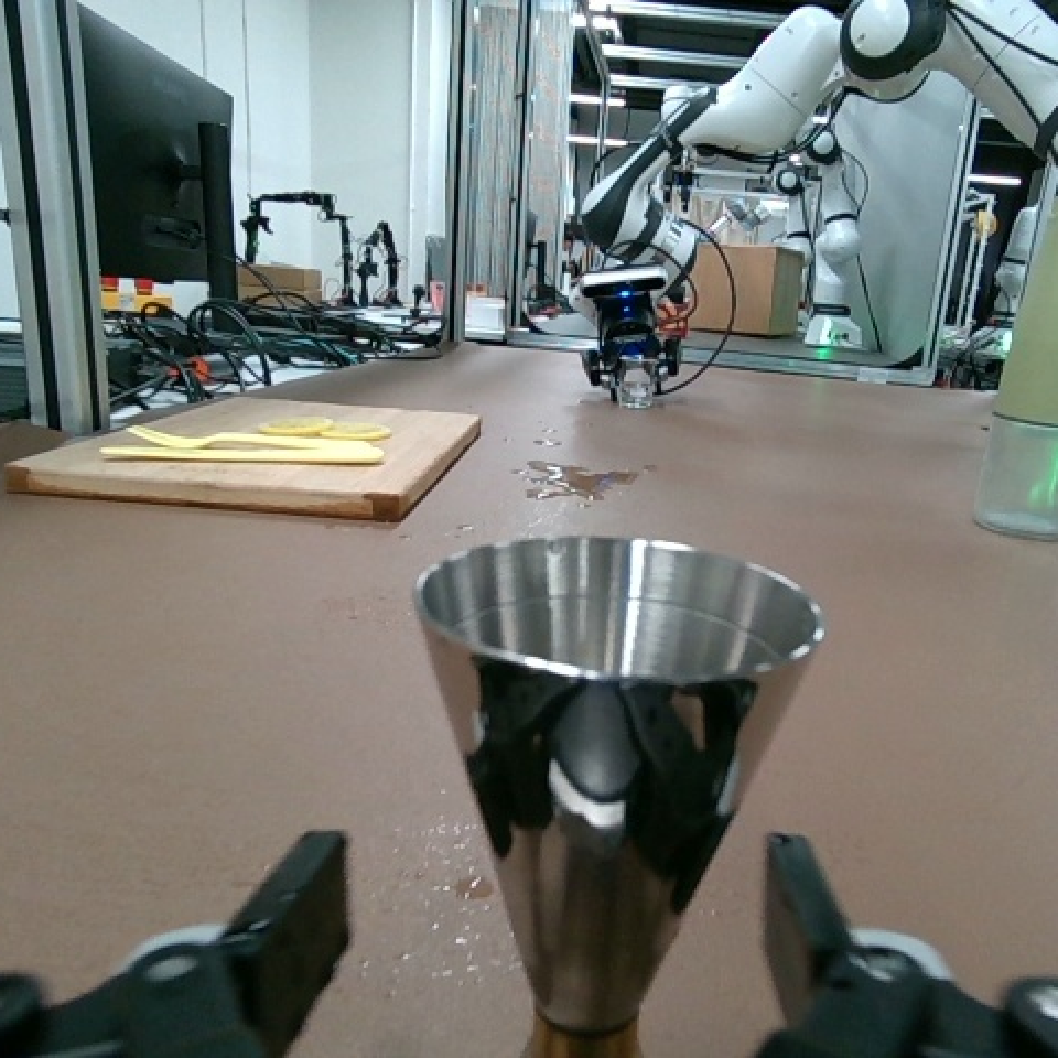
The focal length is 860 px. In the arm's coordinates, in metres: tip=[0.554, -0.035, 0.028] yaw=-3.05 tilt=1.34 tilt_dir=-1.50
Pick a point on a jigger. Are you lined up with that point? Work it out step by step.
Jigger: at (607, 728)
Spot straight below the gripper: (548, 1036)
Gap right in the picture ≈ 0.005 m
Gap up in the picture ≈ -0.064 m (measured parallel to the ground, though from here the point appears above the landing spot)
Picture right, in the arm's axes = (cos(yaw), sin(yaw)) = (cos(-3.05), sin(-3.05)) = (-0.996, -0.091)
Picture up, in the arm's axes = (-sin(yaw), cos(yaw)) = (0.091, -0.996)
Move = gap right × picture right + gap up × picture up = 0.005 × (-0.996, -0.091) + (-0.064) × (0.091, -0.996) = (-0.011, 0.063) m
New position = tip + move = (0.554, -0.035) + (-0.011, 0.063) = (0.543, 0.028) m
Length of the move = √((-0.011)² + 0.063²) = 0.064 m
Lined up (within 0.02 m)? 0.064 ≥ 0.02, so no
